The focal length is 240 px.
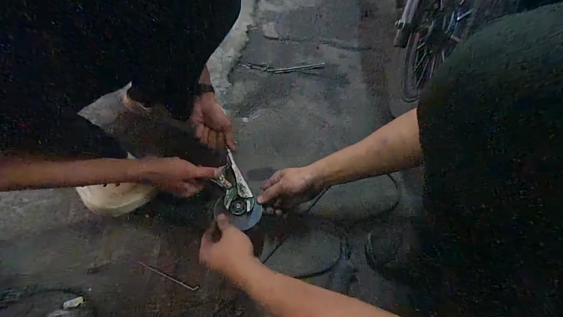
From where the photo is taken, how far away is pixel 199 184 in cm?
45.5

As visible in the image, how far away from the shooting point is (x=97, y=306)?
412 mm

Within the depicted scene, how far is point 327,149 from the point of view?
0.648 m

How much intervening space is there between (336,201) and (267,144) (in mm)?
236

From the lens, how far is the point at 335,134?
0.676m

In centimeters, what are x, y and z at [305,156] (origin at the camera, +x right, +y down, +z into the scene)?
(6.4, -0.5, 63.7)

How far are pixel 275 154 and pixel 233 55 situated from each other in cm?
42.5

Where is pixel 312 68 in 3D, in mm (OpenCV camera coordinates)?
(106, -303, 822)

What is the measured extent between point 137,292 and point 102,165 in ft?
0.779

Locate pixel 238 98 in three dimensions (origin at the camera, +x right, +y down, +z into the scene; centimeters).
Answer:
(-13.0, -18.1, 73.4)

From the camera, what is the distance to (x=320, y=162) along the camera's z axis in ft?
1.471

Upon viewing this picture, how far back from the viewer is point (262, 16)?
38.51 inches

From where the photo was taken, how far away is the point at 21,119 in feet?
1.343

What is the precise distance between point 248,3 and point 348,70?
62.3 cm

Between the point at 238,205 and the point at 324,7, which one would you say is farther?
the point at 324,7

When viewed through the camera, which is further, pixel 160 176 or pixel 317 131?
pixel 317 131

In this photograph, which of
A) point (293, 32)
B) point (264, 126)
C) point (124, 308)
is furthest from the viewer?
point (293, 32)

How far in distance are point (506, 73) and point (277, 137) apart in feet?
1.558

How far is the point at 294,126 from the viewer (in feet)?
2.282

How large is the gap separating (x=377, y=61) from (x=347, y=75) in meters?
0.124

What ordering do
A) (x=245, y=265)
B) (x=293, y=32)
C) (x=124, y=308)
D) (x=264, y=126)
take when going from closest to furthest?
(x=245, y=265), (x=124, y=308), (x=264, y=126), (x=293, y=32)

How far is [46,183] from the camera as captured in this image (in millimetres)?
340

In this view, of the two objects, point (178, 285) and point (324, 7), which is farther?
point (324, 7)
